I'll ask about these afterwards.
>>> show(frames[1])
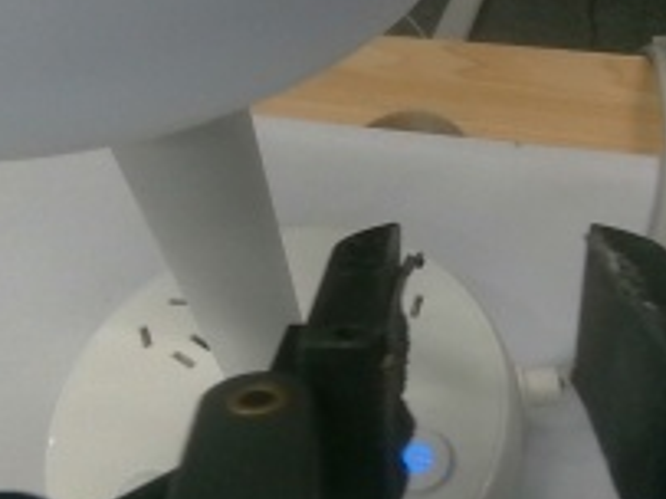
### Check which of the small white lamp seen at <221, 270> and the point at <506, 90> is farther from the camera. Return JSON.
{"result": "point at <506, 90>"}

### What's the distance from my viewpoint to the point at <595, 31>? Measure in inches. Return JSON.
{"result_in": 58.2}

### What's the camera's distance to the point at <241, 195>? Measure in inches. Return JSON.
{"result_in": 4.9}

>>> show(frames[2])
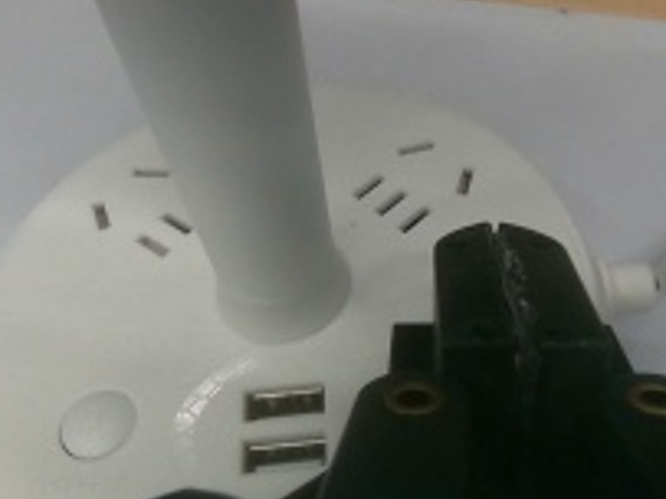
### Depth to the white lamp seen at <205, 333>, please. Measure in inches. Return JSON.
{"result_in": 5.1}

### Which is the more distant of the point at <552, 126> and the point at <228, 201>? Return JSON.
{"result": "point at <552, 126>"}

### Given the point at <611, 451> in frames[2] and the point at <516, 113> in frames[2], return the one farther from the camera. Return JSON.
{"result": "point at <516, 113> in frames[2]"}

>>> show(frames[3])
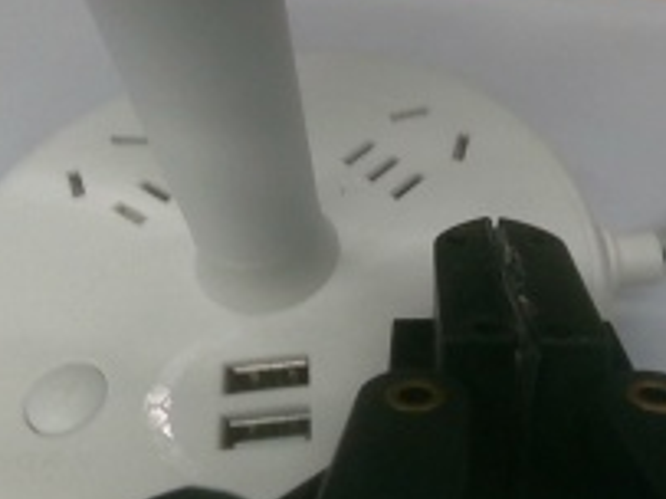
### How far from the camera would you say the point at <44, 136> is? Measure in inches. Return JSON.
{"result_in": 7.8}

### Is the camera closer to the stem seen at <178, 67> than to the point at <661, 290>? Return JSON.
{"result": true}

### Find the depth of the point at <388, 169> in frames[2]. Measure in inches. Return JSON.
{"result_in": 5.9}

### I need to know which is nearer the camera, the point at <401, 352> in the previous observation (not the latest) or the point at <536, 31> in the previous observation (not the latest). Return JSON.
{"result": "point at <401, 352> in the previous observation (not the latest)"}

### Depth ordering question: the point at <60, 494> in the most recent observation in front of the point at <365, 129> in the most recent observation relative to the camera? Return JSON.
{"result": true}

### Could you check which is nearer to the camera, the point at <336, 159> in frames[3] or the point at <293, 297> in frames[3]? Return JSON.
{"result": "point at <293, 297> in frames[3]"}

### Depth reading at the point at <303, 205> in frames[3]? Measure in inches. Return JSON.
{"result_in": 4.3}

